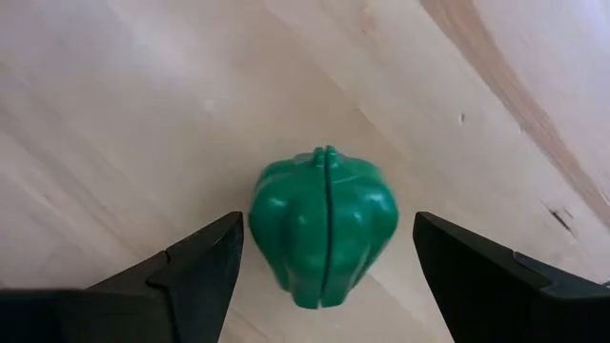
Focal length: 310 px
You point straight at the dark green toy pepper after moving 0.5 cm to the left and 1.3 cm up.
